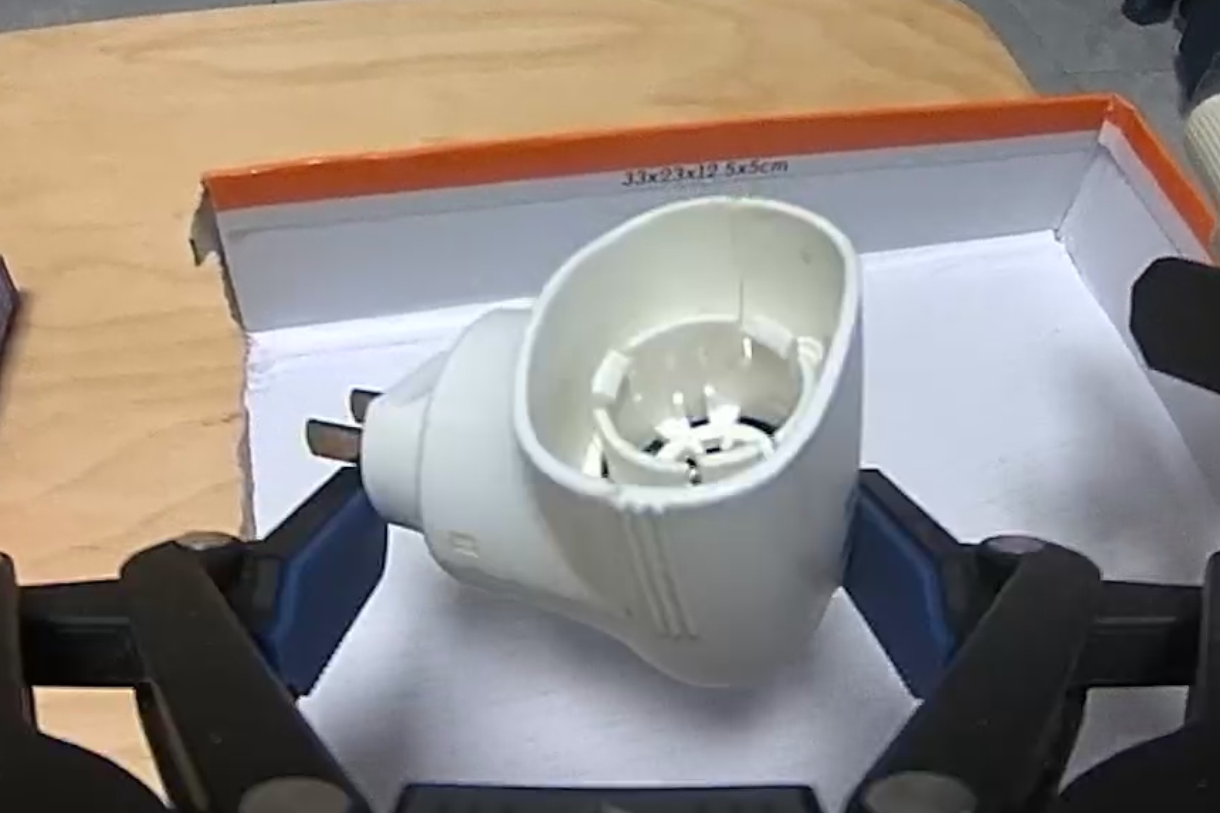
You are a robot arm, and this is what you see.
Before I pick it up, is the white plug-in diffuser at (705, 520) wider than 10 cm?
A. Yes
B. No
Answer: B.
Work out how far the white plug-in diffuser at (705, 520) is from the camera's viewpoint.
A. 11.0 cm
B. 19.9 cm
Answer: A.
